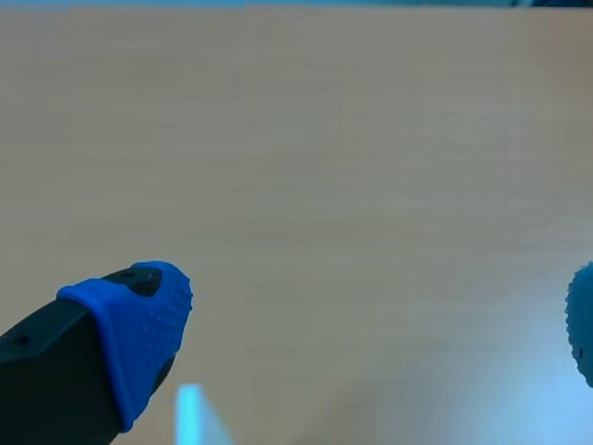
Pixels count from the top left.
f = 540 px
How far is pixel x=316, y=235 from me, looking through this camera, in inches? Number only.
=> 12.0
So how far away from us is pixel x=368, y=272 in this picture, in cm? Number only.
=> 28.5
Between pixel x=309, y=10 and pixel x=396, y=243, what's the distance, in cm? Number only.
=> 26.8
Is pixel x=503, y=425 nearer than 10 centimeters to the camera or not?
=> No
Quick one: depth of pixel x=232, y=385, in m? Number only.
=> 0.247
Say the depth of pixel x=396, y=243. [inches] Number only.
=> 11.7
